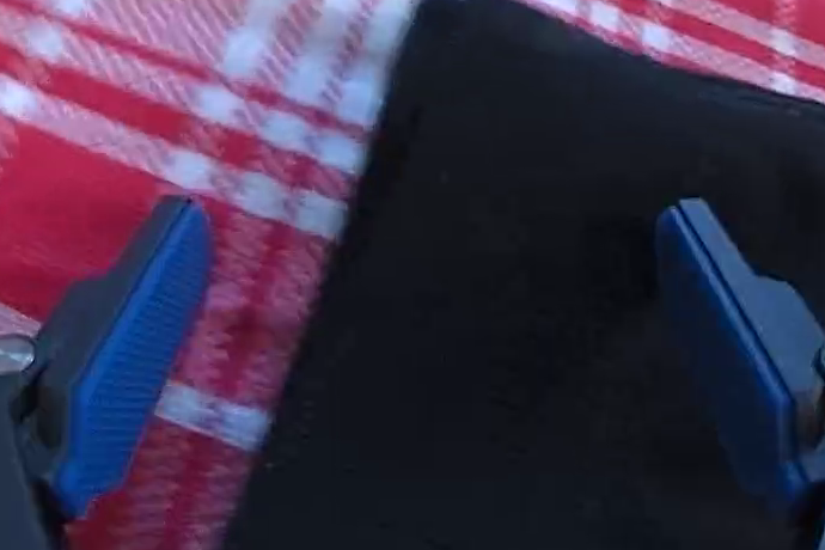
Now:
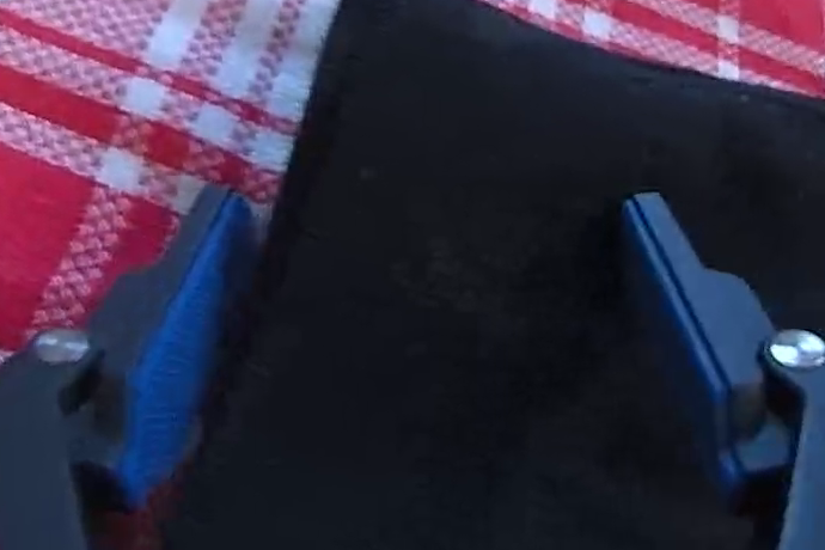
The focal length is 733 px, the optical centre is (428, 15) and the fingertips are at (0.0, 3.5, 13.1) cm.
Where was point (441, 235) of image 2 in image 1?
[497, 237]
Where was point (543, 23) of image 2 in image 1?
[604, 35]
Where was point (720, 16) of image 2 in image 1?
[776, 29]
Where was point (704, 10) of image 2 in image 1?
[761, 23]
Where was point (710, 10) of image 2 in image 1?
[766, 23]
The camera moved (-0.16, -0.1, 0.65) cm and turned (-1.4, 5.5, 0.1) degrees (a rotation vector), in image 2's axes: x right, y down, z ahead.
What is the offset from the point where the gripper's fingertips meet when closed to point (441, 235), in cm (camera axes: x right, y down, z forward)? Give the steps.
Same point in image 1: (497, 237)
Lens distortion: small
With the camera's turn undone = (497, 237) rotated by (1.4, -5.5, -0.1) degrees = (427, 217)
Disparity in y = 217 - 235 = -18 px
Pixels from centre = 217 - 15 = 202 px
Depth = (focal length * move down - pixels from centre * move ahead) / disparity = (733 * (-0.1) - 202 * 0.65) / (-18) = (-73.3 - 131.3) / (-18) = -204.6 / (-18) = 11.4 cm
Right of the camera = (x - centre x) * depth / focal length = (441 - 428) * 11.4 / 733 = 0.2 cm
Down from the camera = (y - centre y) * depth / focal length = (235 - 15) * 11.4 / 733 = 3.4 cm
Offset = (right, down, depth) - fingertips = (0.2, 3.4, 11.4) - (0.0, 3.5, 13.1) = (0.2, -0.1, -1.7) cm
Would closing now pinch that exact spot? yes
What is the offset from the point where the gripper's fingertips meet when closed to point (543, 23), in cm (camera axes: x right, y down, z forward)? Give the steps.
Same point in image 1: (604, 35)
Lens distortion: too large to triangulate
Depth: about 16.2 cm
Right of the camera = (x - centre x) * depth / focal length = (543 - 428) * 16.2 / 733 = 2.5 cm
Down from the camera = (y - centre y) * depth / focal length = (23 - 15) * 16.2 / 733 = 0.2 cm
Offset = (right, down, depth) - fingertips = (2.5, 0.2, 16.2) - (0.0, 3.5, 13.1) = (2.5, -3.3, 3.1) cm
Would closing now pinch that exact spot? no
